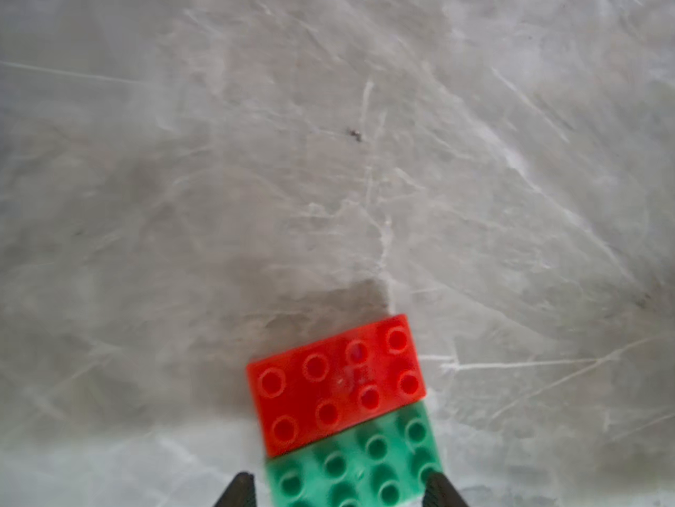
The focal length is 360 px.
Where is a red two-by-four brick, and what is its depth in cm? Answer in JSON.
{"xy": [321, 387], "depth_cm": 13.3}
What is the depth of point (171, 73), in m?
0.14
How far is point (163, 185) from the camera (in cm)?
14.2
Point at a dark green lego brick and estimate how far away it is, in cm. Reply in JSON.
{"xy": [346, 477], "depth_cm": 13.4}
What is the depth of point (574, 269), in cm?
17.9
